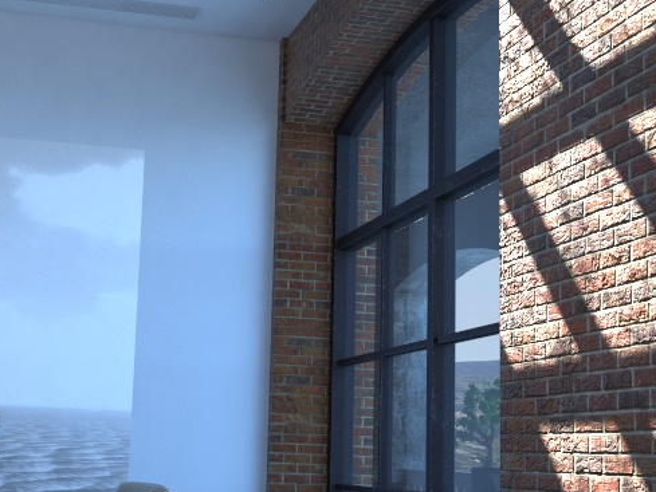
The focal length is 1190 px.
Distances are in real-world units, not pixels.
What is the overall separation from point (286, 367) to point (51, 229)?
6.07 feet

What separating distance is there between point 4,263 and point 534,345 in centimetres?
446

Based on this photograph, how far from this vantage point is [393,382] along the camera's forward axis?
7.20m

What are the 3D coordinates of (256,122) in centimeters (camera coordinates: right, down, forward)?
(-51, -88, 846)

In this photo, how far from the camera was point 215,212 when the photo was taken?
325 inches

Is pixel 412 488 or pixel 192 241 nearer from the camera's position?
pixel 412 488

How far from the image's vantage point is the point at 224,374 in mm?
8094

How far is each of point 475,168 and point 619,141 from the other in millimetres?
2173

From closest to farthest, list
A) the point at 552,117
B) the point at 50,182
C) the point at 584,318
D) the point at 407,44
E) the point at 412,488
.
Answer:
the point at 584,318 < the point at 552,117 < the point at 412,488 < the point at 407,44 < the point at 50,182

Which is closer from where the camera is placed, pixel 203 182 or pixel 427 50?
pixel 427 50

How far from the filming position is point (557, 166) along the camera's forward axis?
432 centimetres

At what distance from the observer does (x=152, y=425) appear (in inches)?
311

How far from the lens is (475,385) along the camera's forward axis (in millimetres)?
6056

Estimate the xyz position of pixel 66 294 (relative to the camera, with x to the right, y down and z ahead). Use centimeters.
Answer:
(-175, 32, 786)

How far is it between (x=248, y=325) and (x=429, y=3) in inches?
103

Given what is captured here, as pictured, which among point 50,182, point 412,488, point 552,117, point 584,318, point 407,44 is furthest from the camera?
point 50,182

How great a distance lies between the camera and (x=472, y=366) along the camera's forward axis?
6.11m

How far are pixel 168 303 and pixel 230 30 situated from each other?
198 centimetres

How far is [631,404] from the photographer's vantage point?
374 centimetres

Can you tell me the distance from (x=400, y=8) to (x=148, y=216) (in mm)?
2361

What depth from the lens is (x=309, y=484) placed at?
8.03 metres

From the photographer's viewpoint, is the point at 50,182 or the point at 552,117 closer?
the point at 552,117

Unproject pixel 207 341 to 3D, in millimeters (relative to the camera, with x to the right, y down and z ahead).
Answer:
(-828, 652, 8096)
